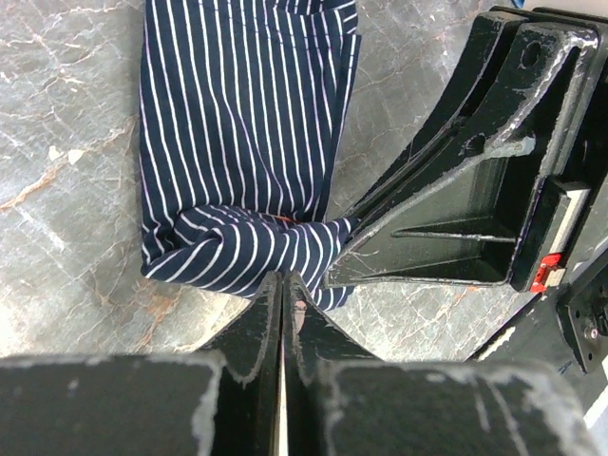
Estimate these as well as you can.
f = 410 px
**quick check: point <450, 109> or point <429, 345> closer to cam?**
Point <450, 109>.

**Quick one: point <3, 203> or point <334, 159>, which is farther out from the camera?**
Point <334, 159>.

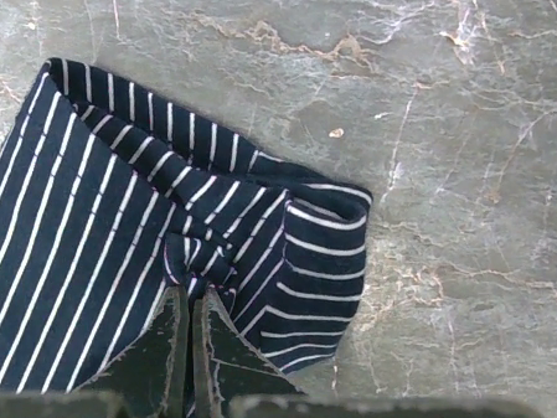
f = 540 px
**quick check: point <176, 401> or point <67, 106> closer to cam?**
Point <176, 401>.

